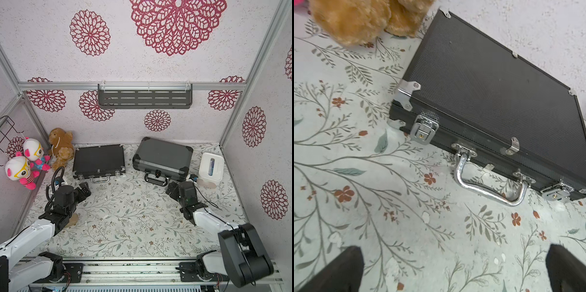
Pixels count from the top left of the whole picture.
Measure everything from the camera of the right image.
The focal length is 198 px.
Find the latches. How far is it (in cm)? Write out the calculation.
Pixel: (424, 127)
Opposite edges: (412, 126), (433, 135)
Apparent size = sqrt((433 - 412)^2 + (135 - 126)^2) = 23 px
Actual size: about 2.6 cm
Depth = focal length * actual size / apparent size = 198 * 2.6 / 23 = 22.4 cm
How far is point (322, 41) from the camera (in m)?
0.26
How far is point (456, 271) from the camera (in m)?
0.20
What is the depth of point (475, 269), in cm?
20.7
